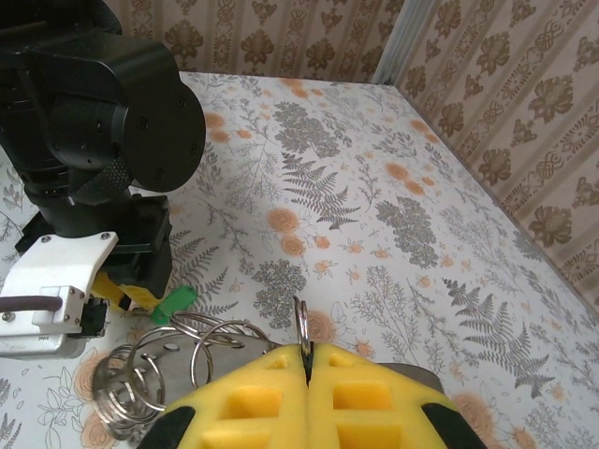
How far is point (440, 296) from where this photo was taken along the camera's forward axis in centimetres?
44.5

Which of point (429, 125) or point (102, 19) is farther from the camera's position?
point (429, 125)

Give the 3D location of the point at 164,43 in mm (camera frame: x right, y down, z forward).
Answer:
(-253, -332, 664)

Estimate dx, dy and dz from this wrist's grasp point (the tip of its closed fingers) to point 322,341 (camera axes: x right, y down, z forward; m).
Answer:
(0.019, 0.083, 0.274)

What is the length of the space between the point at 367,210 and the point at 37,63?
0.414 meters

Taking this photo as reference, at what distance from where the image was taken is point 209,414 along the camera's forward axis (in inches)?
2.46

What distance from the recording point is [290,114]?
2.063 ft

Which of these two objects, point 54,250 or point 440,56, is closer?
point 54,250

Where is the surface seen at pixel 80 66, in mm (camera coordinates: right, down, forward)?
(-96, -68, 156)

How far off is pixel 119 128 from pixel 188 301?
0.227 m

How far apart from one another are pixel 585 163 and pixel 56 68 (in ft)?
2.069

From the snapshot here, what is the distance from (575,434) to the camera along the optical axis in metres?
0.370

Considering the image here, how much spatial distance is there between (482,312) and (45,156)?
0.463 meters

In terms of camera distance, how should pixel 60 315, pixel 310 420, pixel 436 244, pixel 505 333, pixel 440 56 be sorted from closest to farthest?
pixel 310 420, pixel 60 315, pixel 505 333, pixel 436 244, pixel 440 56

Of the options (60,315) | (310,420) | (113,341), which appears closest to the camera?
(310,420)

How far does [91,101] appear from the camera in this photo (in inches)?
6.54

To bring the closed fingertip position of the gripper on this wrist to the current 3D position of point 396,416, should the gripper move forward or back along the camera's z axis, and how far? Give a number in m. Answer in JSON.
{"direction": "back", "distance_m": 0.032}

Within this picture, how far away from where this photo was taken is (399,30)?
79.1cm

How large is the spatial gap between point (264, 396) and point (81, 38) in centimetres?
19.2

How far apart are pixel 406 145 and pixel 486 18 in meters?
0.263

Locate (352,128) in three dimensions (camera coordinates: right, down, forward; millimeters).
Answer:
(89, -170, 649)

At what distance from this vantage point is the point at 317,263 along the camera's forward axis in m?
0.431

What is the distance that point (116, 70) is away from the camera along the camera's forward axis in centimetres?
15.2

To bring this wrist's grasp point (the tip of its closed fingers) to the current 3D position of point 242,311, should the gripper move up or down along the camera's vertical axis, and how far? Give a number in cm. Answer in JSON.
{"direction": "down", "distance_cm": 5.2}

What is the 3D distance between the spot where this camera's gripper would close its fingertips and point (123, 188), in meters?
0.138

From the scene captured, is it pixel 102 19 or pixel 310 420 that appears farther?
pixel 102 19

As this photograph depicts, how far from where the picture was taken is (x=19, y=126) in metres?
0.193
